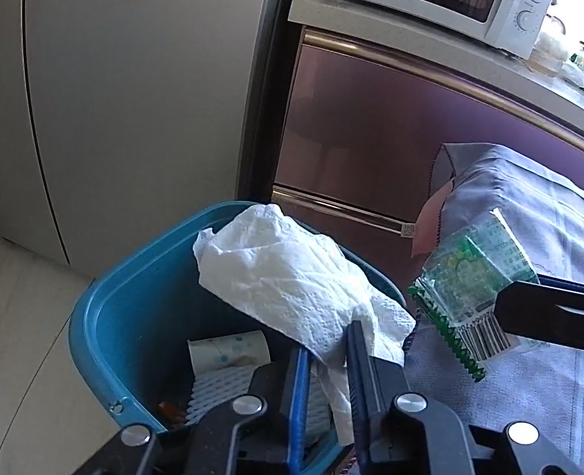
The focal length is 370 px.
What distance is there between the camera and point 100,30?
493 millimetres

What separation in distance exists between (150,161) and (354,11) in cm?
45.4

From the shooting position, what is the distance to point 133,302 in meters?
0.261

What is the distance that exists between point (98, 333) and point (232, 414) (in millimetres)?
185

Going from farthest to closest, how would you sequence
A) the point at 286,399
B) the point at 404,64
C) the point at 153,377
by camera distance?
the point at 404,64 → the point at 153,377 → the point at 286,399

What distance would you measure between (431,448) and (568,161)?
28.26 inches

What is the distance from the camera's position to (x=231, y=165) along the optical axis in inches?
24.61

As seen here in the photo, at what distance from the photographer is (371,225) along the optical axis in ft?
2.436

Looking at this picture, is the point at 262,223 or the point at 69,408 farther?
the point at 69,408

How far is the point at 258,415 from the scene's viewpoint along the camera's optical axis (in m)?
0.077

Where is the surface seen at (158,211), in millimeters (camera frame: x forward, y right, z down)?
(734, -281, -53)

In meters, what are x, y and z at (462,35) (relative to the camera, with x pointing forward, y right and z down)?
(0.658, 0.366, -0.450)

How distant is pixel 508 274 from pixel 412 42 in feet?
1.699

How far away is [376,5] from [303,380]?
820 mm

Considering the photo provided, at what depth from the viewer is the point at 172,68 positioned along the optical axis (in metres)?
0.524

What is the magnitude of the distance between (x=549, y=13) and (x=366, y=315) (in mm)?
1199

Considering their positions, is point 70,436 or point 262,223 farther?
point 70,436

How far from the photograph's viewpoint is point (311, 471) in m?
0.161

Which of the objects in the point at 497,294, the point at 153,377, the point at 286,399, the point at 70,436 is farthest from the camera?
the point at 70,436

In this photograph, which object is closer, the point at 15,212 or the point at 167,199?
the point at 167,199

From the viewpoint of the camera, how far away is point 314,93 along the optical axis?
0.603m

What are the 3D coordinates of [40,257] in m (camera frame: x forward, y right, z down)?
(1.012, -0.845, 0.062)

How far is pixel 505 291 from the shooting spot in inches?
4.39
